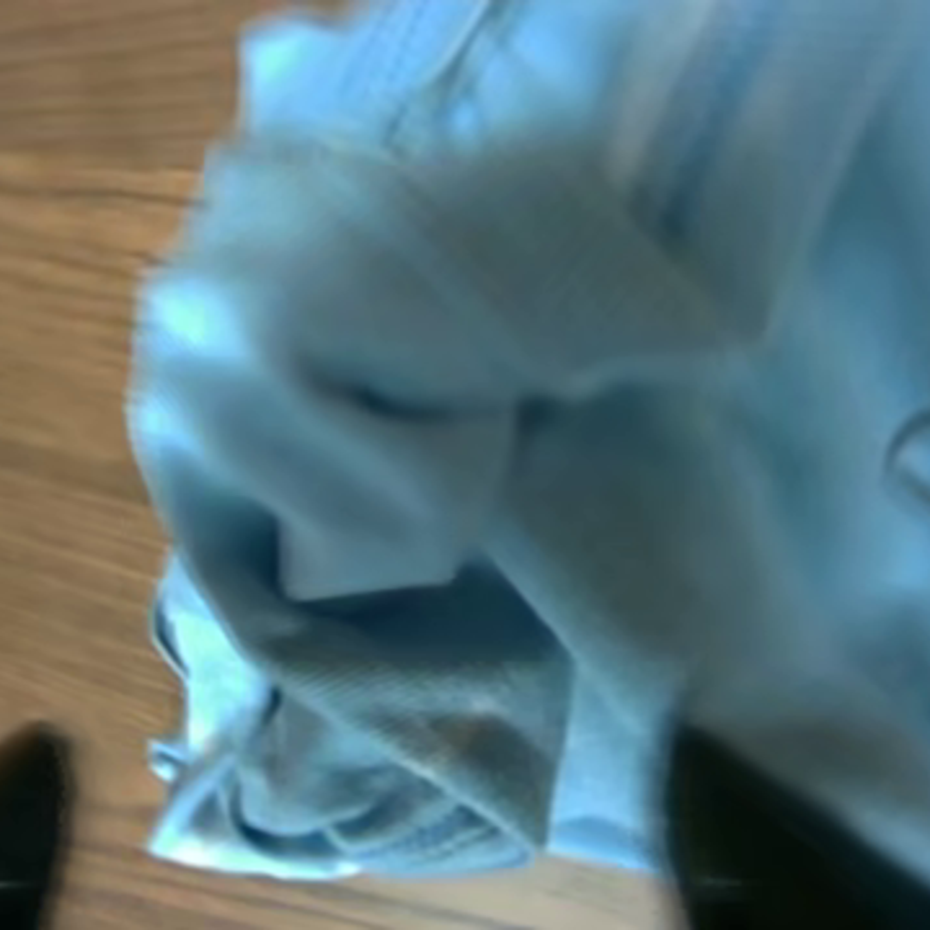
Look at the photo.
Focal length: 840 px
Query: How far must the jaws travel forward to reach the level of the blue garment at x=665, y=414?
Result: 2.1 inches along the approach axis.
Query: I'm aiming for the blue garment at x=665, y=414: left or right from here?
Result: The blue garment at x=665, y=414? right.
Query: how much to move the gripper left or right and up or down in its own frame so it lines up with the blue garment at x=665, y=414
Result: You'd move 1.9 inches right and 0.9 inches up.
